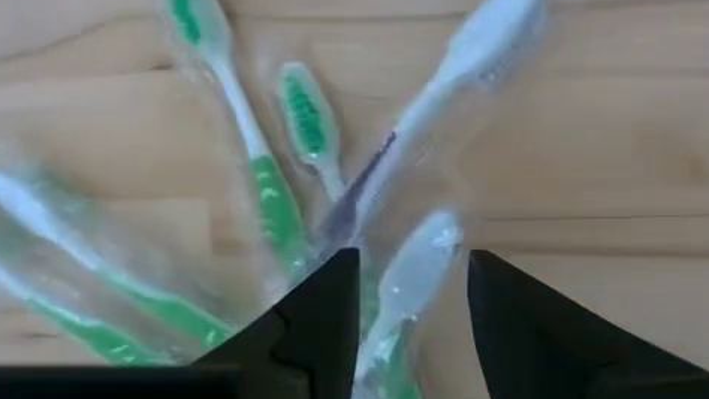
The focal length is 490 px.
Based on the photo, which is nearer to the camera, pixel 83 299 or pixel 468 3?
pixel 468 3

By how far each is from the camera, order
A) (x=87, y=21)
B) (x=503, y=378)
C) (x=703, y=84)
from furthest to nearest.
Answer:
(x=87, y=21)
(x=703, y=84)
(x=503, y=378)

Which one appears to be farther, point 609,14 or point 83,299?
point 83,299

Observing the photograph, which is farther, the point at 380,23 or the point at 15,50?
the point at 15,50

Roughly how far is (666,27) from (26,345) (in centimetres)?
26.2

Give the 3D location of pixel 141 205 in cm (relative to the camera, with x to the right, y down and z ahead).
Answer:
(-7.8, 0.2, 18.0)

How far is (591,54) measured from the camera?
132 mm

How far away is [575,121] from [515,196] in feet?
0.090

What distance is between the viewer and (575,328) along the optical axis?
68 mm

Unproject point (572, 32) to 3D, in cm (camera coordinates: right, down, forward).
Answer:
(6.1, -4.7, 13.2)

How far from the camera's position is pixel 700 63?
12.6cm

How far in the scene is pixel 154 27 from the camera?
0.165 meters

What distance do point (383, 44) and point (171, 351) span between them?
135mm

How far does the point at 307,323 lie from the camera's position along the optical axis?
7.0cm

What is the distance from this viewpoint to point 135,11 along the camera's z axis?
0.544 feet

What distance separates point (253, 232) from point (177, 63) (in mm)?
63

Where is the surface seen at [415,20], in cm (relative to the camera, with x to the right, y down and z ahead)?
(1.8, -5.4, 14.3)

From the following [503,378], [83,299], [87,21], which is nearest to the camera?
[503,378]

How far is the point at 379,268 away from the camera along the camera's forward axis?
6.17 inches

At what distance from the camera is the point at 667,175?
13.3 centimetres

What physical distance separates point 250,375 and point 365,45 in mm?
124

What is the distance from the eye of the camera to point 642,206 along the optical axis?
0.449 feet

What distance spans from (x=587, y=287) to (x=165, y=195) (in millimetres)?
145
